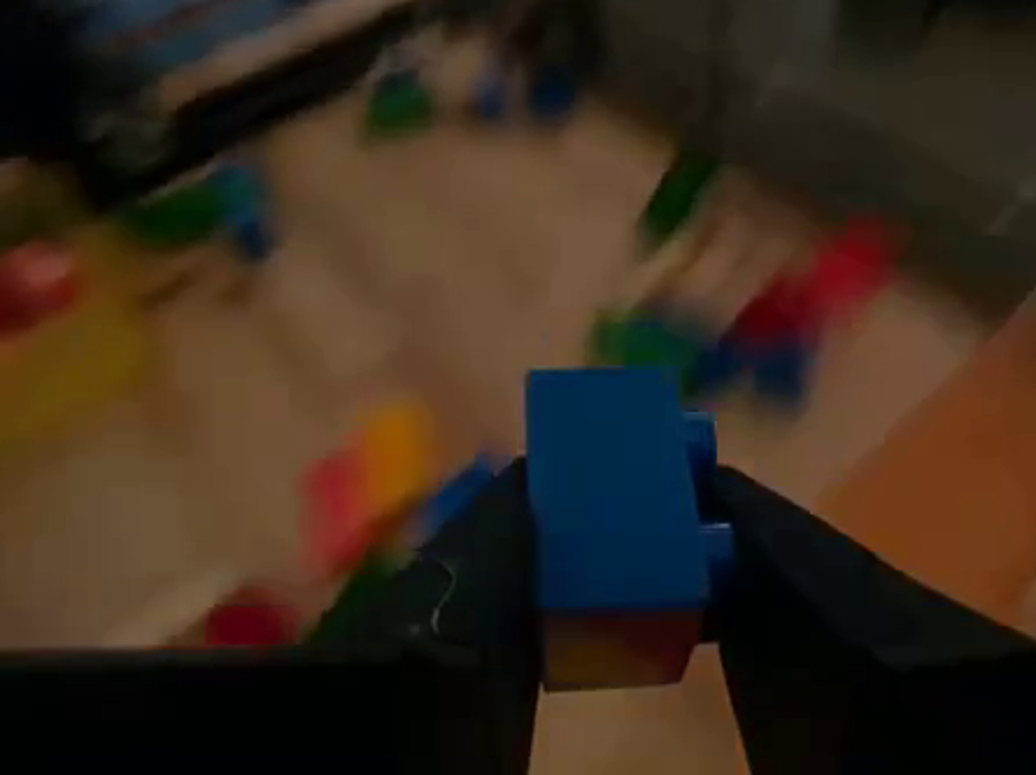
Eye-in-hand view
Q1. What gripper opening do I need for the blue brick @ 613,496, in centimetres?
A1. 1.9 centimetres or so.

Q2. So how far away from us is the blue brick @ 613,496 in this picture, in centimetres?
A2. 8.7 centimetres, roughly.

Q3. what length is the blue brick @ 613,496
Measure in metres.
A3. 0.040 metres or so.

